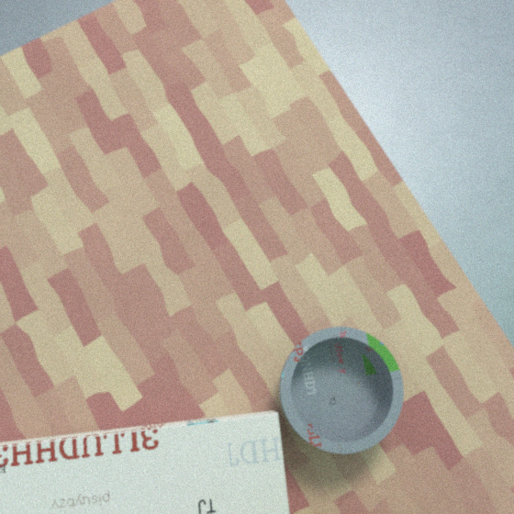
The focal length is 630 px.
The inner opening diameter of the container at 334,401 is 48 mm.
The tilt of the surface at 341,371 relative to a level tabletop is 0 deg.
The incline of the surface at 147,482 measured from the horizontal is 0 deg.
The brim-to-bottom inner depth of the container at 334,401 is 18 mm.
